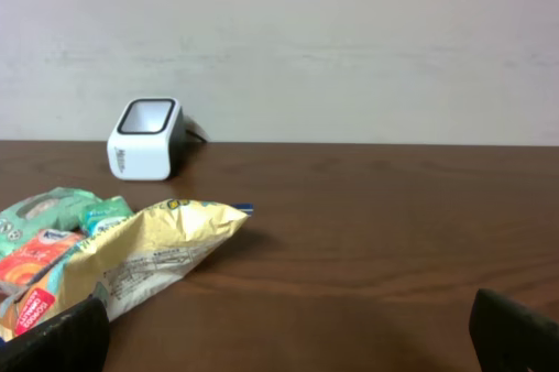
The snack bag at pixel (10,274): nearer than 8.1 inches to the end effector's fingertips?
A. Yes
B. No
B. No

